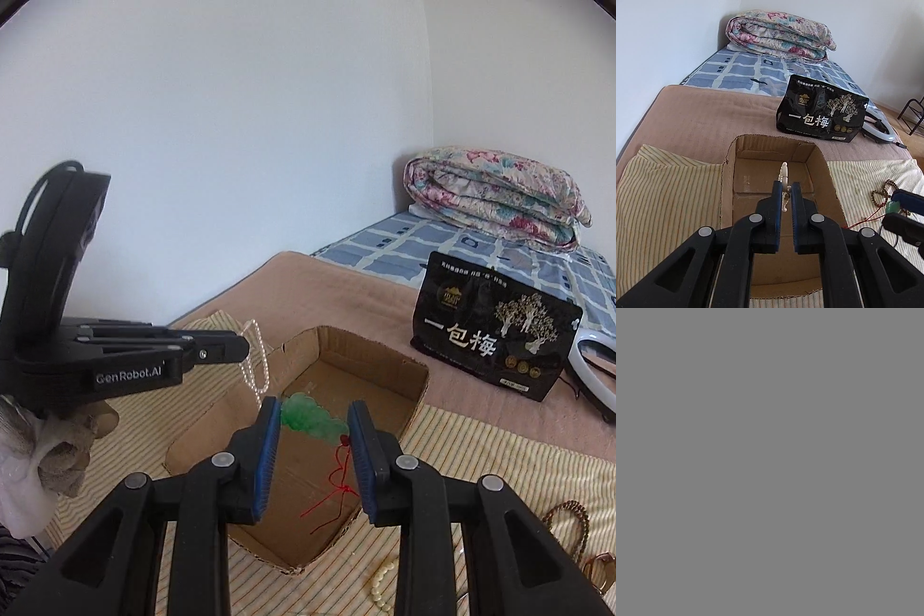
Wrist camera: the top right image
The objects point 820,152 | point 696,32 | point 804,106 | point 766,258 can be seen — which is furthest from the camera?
point 696,32

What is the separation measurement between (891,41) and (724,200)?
81.37 inches

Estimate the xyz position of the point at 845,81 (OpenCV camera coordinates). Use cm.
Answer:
(51.1, -49.7, 95.4)

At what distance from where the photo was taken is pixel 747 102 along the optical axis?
0.479 meters

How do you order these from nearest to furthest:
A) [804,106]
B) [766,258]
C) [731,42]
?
[766,258]
[804,106]
[731,42]

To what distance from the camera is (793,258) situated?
0.714 feet

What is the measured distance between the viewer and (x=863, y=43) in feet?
3.859

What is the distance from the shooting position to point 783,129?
0.420 meters

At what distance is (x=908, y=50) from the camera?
1.078 m

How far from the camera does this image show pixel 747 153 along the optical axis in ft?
1.064

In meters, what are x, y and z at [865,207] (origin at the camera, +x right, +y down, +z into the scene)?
(0.213, 0.126, 0.307)

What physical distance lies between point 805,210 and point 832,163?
1.037 feet

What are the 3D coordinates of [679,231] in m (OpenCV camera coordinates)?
(-0.148, 0.125, 0.210)

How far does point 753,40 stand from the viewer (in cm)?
83.9

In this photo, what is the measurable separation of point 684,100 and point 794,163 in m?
0.370

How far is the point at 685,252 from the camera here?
57 millimetres

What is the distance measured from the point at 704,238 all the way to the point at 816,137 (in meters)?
0.414

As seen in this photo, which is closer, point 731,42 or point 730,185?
point 730,185

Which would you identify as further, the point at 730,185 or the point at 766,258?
the point at 730,185

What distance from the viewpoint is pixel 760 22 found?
2.448ft

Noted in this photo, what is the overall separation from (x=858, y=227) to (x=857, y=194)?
8.5 cm

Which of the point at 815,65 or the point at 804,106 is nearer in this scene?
the point at 804,106

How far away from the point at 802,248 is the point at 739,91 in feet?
1.819
